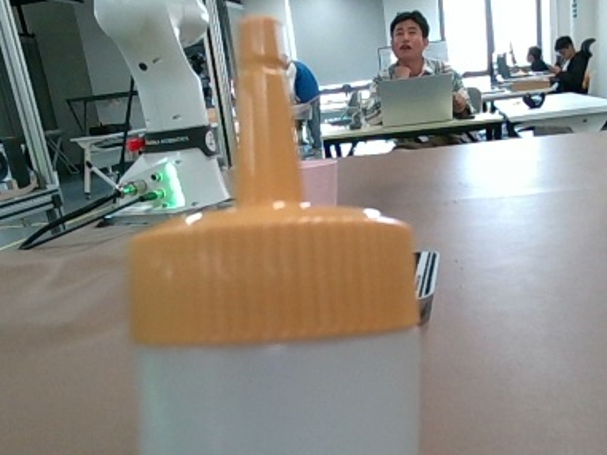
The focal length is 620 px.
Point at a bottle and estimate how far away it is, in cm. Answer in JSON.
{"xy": [276, 314], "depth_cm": 9.7}
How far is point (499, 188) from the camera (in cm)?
101.3
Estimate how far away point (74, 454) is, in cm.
35.3
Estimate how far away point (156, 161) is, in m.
1.08
